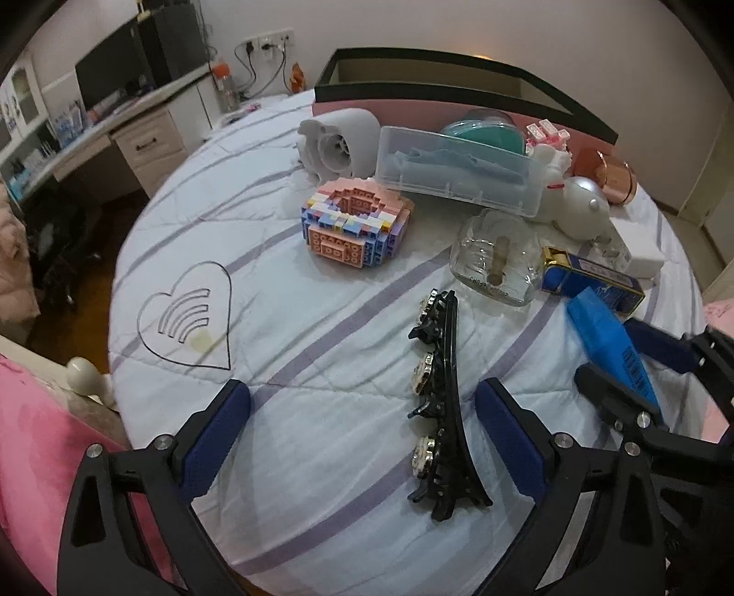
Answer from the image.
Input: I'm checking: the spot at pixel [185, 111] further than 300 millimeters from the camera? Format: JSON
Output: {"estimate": true}
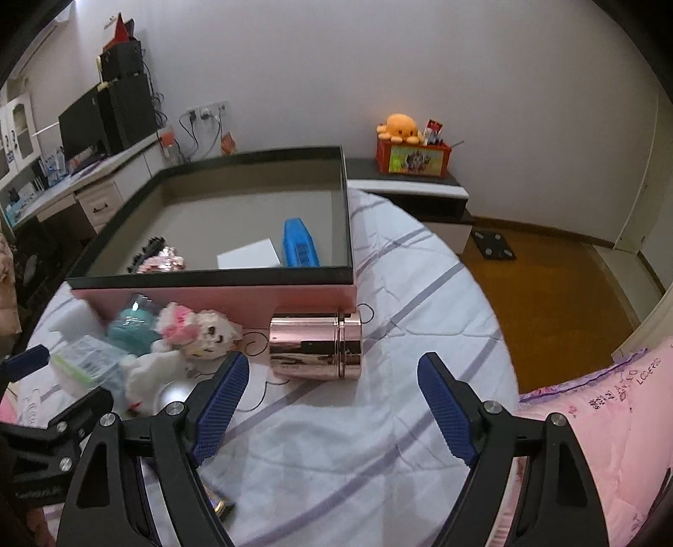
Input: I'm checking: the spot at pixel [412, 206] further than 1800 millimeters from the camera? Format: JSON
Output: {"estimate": false}
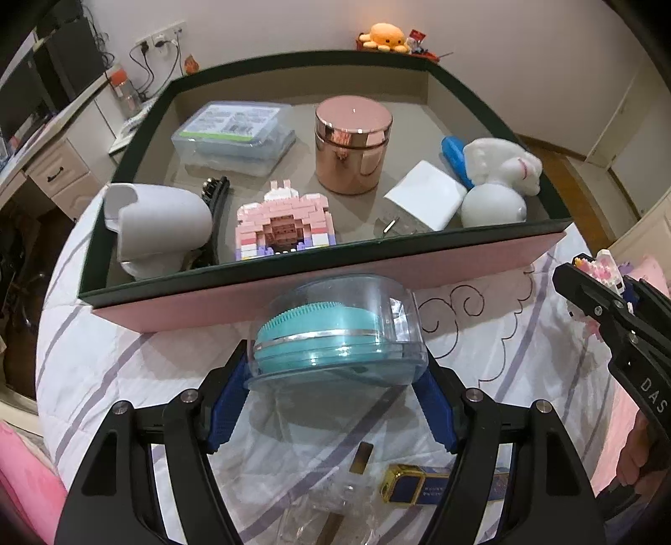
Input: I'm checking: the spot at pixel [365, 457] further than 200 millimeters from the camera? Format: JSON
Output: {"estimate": false}
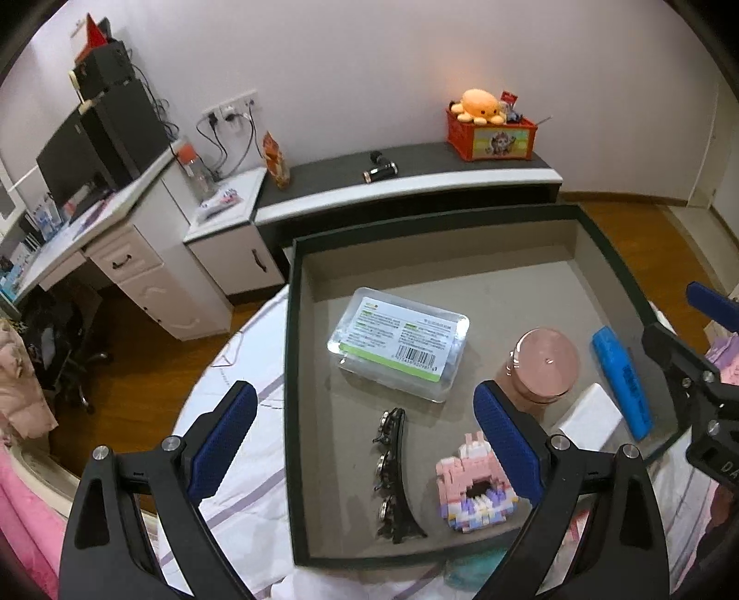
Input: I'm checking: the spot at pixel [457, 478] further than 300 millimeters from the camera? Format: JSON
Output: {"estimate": false}
